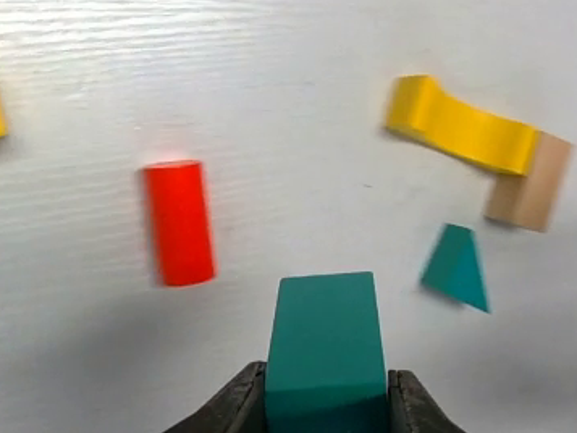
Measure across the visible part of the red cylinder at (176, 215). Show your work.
Real span: about 5.2 cm
Endpoints: (169, 161), (186, 286)
Span in the image = sqrt((186 - 169)^2 + (286 - 161)^2) = 126 px
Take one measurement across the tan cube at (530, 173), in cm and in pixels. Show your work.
Real span: about 5.0 cm
Endpoints: (513, 227), (544, 133)
Span in the image = sqrt((544 - 513)^2 + (227 - 133)^2) = 99 px
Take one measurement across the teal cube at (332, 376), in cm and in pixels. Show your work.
Real span: about 2.4 cm
Endpoints: (265, 381), (385, 373)
Span in the image = sqrt((385 - 265)^2 + (381 - 373)^2) = 120 px
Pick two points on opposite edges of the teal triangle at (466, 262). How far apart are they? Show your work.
Real span: about 3.5 cm
Endpoints: (452, 301), (475, 238)
Span in the image = sqrt((475 - 452)^2 + (301 - 238)^2) = 67 px
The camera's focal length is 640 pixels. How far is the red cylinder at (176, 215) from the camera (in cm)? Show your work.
Depth = focal length * real span / span in the image = 640 * 5.2 / 126 = 26.4 cm
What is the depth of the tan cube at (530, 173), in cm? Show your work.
Depth = focal length * real span / span in the image = 640 * 5.0 / 99 = 32.3 cm
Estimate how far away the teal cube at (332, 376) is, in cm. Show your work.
Depth = focal length * real span / span in the image = 640 * 2.4 / 120 = 12.8 cm
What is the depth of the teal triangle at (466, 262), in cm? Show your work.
Depth = focal length * real span / span in the image = 640 * 3.5 / 67 = 33.4 cm
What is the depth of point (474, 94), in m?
0.33
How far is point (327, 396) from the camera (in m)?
0.13
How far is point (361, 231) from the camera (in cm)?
32.2
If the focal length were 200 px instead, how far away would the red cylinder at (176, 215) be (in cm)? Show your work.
Depth = focal length * real span / span in the image = 200 * 5.2 / 126 = 8.3 cm
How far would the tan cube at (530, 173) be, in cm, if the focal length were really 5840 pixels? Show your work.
Depth = focal length * real span / span in the image = 5840 * 5.0 / 99 = 294.9 cm
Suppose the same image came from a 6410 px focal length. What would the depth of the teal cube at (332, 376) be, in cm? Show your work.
Depth = focal length * real span / span in the image = 6410 * 2.4 / 120 = 128.2 cm
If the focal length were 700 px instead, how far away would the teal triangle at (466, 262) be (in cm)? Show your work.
Depth = focal length * real span / span in the image = 700 * 3.5 / 67 = 36.6 cm
